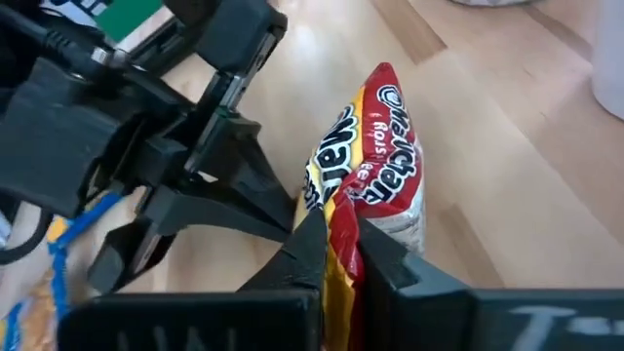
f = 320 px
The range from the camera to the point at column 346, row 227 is 0.09 metres.
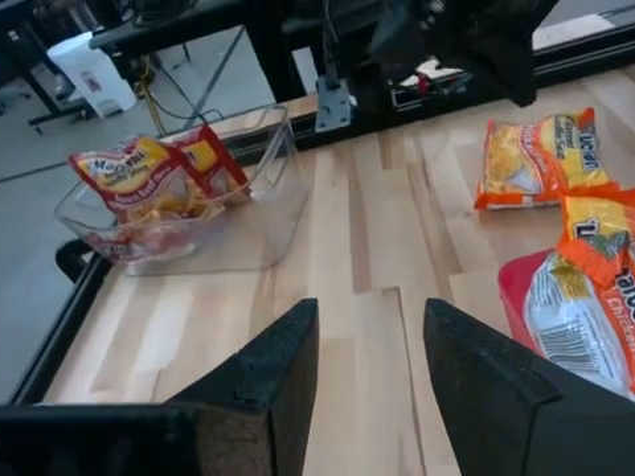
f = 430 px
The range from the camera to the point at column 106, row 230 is 0.49 metres.
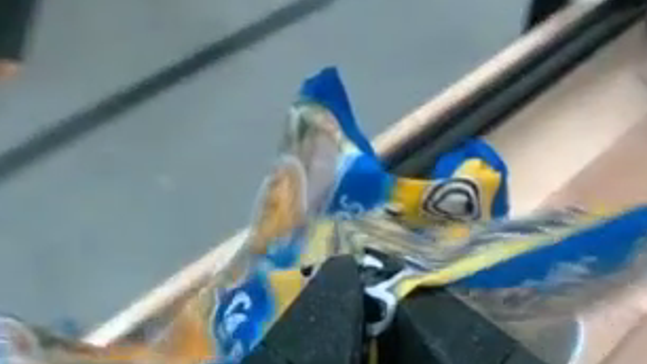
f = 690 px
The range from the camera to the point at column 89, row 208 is 1.50 metres.
